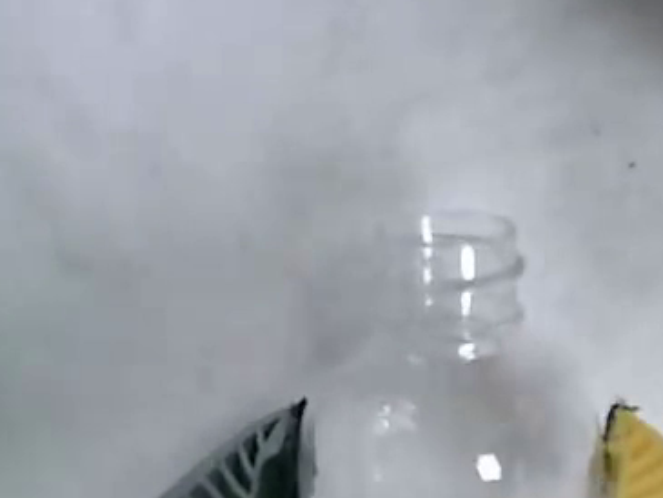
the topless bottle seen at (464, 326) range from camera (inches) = 4.9
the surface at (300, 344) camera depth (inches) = 5.2
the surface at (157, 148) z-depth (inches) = 5.0
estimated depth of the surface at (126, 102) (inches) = 5.0
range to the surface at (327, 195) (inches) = 5.0
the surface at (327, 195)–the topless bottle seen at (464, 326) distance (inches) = 1.1
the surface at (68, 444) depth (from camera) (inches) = 5.6
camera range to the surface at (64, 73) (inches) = 5.0
